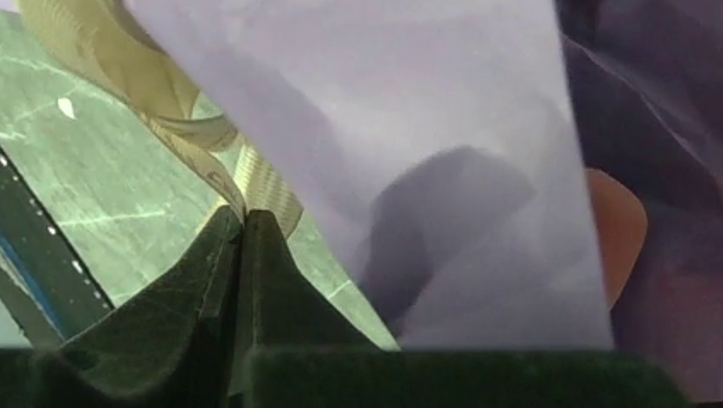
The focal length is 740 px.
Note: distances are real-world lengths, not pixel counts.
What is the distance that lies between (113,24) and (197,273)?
0.037 meters

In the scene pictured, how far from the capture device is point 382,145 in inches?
2.94

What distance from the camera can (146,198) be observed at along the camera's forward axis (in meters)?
0.266

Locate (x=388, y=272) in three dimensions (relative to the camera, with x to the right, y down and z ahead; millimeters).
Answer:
(3, 7, 81)

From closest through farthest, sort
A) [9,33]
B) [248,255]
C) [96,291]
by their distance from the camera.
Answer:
1. [248,255]
2. [9,33]
3. [96,291]

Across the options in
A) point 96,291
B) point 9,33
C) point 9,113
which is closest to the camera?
point 9,33

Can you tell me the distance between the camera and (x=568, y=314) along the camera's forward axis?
0.075m

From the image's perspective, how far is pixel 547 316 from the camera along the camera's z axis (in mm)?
76

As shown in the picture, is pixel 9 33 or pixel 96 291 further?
pixel 96 291

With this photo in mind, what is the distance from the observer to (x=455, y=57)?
0.069 meters

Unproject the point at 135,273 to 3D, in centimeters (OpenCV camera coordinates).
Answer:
(-9.2, 2.9, 29.7)

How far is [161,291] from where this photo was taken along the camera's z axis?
0.098 metres

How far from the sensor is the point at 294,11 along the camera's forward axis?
73 mm

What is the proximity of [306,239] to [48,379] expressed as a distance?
187mm

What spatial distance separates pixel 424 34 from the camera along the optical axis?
69 millimetres

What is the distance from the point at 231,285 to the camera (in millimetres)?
102

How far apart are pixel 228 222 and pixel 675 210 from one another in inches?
2.83

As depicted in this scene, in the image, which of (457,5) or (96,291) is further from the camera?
(96,291)

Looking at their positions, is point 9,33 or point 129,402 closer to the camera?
point 129,402

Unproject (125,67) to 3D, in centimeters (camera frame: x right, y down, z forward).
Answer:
(-3.4, -2.0, 10.2)

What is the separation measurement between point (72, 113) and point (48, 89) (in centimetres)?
1.5

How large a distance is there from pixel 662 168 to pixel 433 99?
4.4 centimetres
